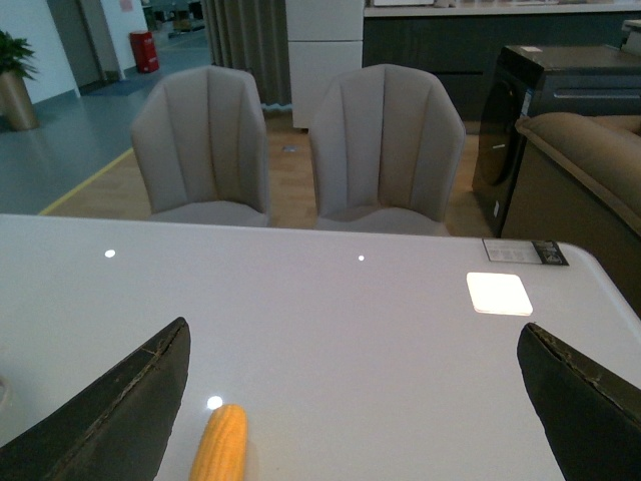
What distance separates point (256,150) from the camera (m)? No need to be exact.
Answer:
1.31 m.
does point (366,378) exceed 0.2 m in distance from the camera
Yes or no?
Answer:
Yes.
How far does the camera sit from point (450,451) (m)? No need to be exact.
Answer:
0.43 m.
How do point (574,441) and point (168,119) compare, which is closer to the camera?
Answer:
Point (574,441).
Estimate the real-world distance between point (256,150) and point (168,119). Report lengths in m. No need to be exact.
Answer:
0.31 m.
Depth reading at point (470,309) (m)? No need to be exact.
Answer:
0.62 m.
